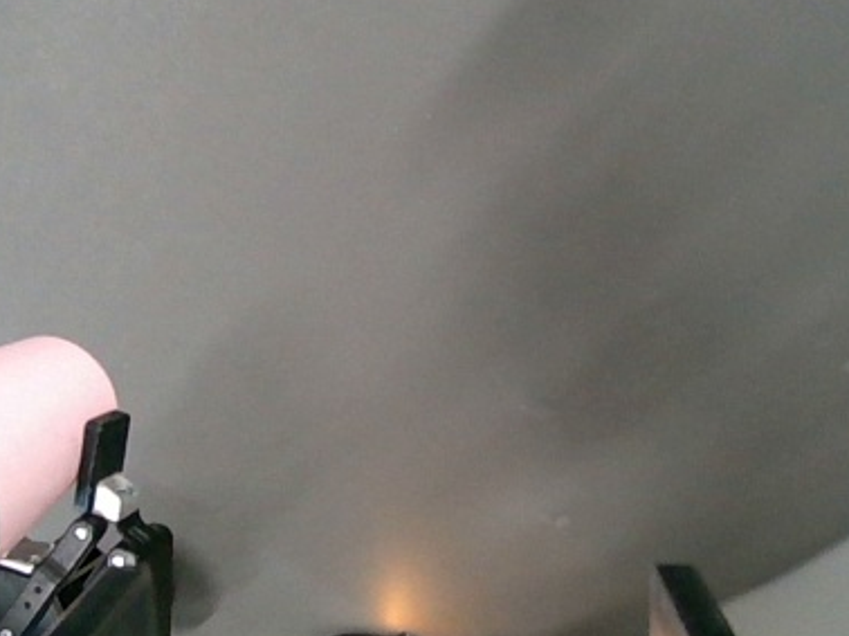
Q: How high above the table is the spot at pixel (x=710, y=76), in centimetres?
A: 0.0 cm
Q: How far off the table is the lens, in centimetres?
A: 64.4 cm
